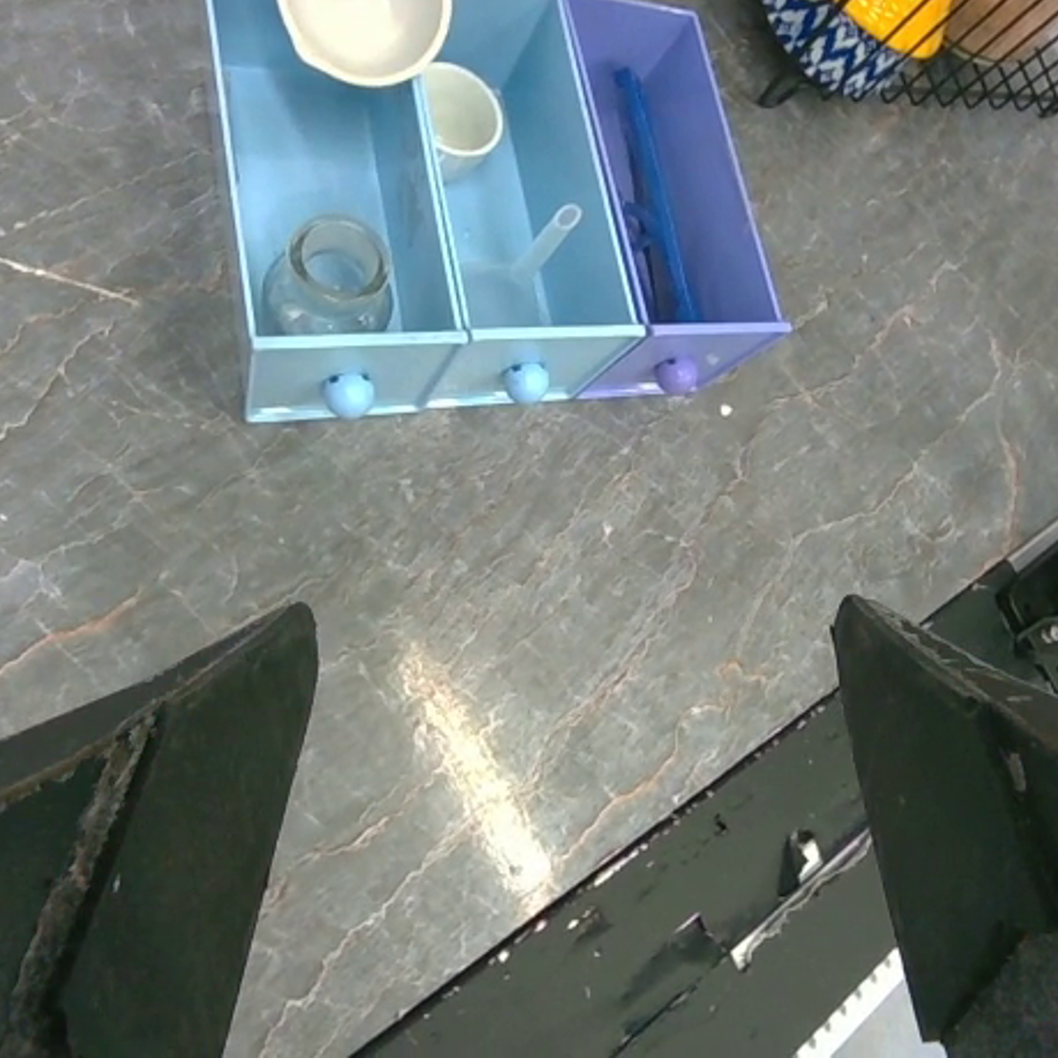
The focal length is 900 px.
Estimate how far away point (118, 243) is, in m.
0.356
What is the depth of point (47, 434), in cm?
32.9
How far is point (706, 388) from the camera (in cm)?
46.4
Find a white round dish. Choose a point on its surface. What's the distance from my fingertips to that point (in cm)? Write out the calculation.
Where the fingertips would meet: pixel (573, 621), depth ≈ 14.9 cm
White round dish: pixel (360, 3), depth ≈ 33.2 cm
Ahead = object depth - fingertip depth = 33.2 - 14.9 = 18.3 cm
Right of the fingertips ≈ -8.1 cm
Down from the fingertips ≈ -20.7 cm
Total distance = √(ahead² + right² + down²) = √(18.3² + (-8.1)² + (-20.7)²) = 28.8 cm
